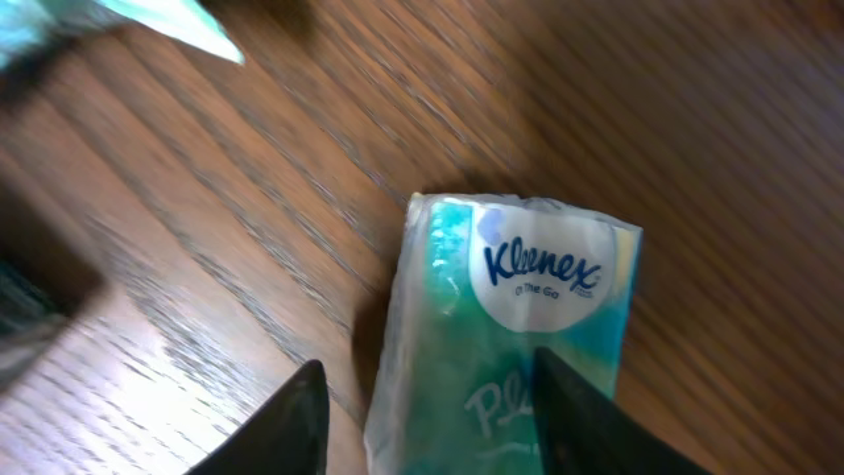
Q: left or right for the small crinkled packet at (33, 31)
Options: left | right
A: left
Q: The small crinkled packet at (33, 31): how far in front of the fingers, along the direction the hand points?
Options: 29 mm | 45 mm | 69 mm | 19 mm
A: 45 mm
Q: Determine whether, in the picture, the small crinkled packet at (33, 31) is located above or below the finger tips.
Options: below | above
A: above
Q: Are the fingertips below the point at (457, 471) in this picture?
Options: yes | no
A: no
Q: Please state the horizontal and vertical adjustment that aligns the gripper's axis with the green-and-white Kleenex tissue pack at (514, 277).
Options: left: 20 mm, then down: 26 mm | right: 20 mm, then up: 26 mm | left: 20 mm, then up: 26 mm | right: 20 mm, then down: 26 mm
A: right: 20 mm, then up: 26 mm
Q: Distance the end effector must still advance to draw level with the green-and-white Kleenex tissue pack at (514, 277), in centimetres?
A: 0.6 cm
